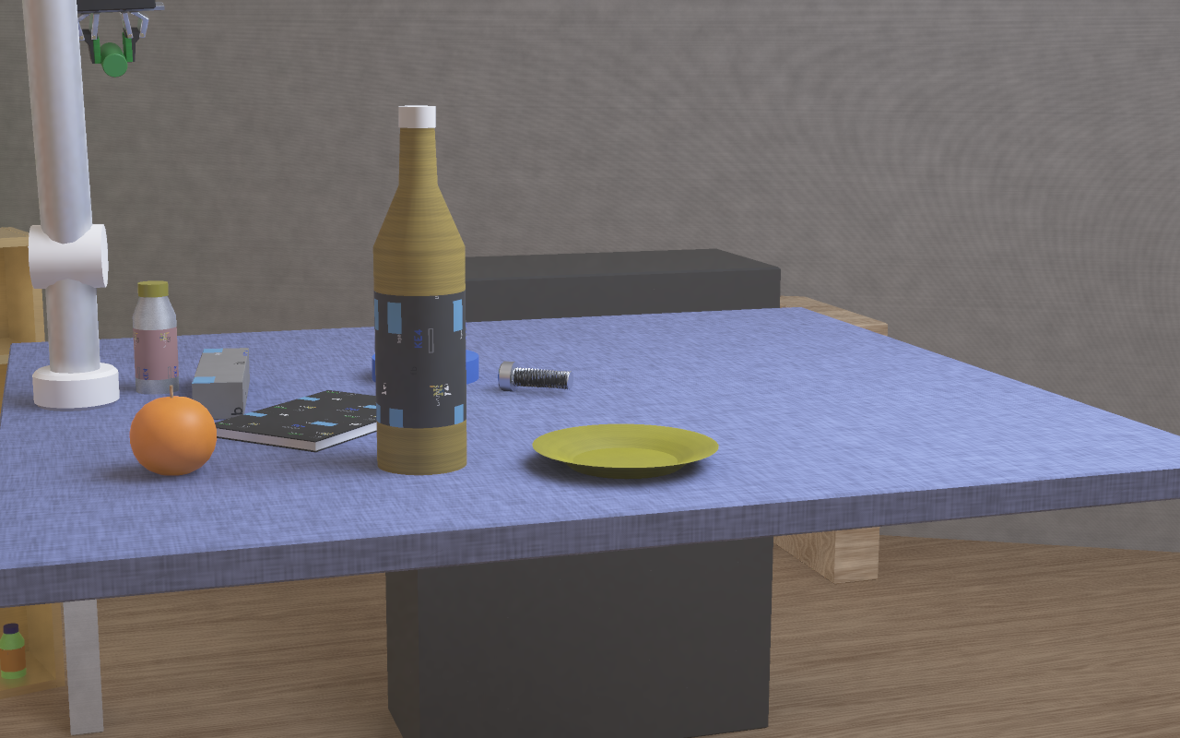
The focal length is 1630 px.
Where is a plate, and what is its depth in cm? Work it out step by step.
Position in the image: (625, 449)
Endpoints: (536, 451), (716, 451)
Apparent span = 716 − 536 = 180 px
Physical span ≈ 15.2 cm
Distance = focal length × physical span ÷ apparent span = 1630 × 15.2 ÷ 180 = 137.6 cm
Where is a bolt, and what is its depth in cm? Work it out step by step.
Position in the image: (532, 377)
Endpoints: (498, 375), (573, 382)
Apparent span = √((573 − 498)² + (382 − 375)²) = 75 px
Physical span ≈ 7.9 cm
Distance = focal length × physical span ÷ apparent span = 1630 × 7.9 ÷ 75 = 171.7 cm
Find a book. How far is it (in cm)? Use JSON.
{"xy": [305, 422], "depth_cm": 149.8}
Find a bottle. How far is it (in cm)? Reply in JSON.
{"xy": [155, 340], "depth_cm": 165.4}
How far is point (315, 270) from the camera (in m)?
4.608
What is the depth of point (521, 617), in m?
2.960
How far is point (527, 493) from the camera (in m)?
1.295
